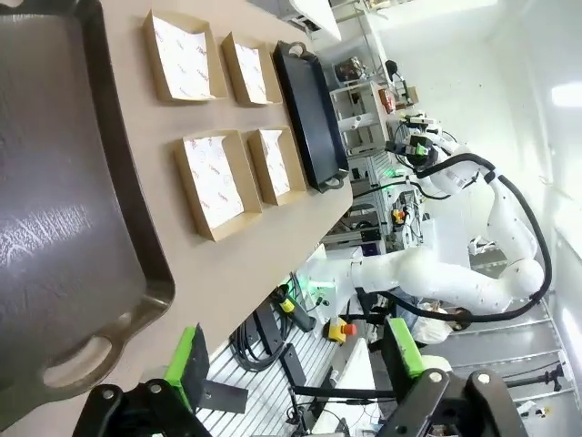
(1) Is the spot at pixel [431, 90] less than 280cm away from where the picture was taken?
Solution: no
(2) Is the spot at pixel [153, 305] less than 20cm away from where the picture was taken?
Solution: no
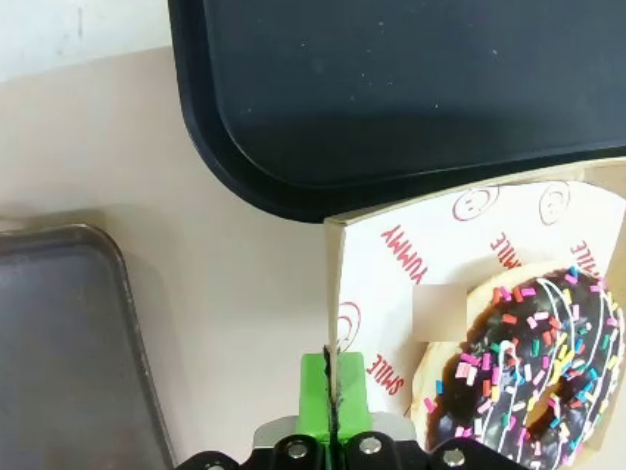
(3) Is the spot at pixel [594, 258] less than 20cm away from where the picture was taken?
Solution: yes
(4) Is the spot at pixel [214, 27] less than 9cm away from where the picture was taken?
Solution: no
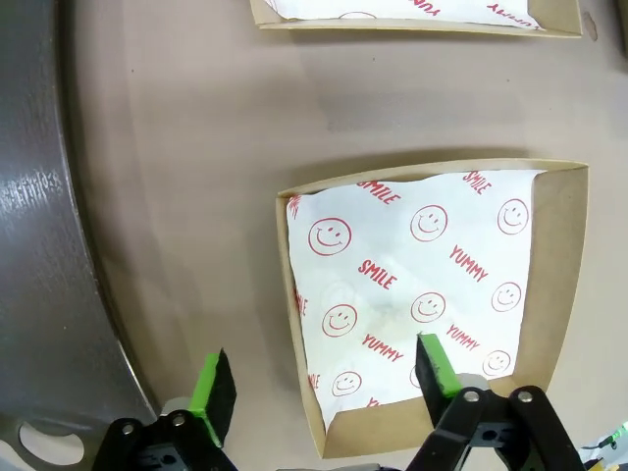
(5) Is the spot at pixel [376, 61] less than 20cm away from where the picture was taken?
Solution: yes
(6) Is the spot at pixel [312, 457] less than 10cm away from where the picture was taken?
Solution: no
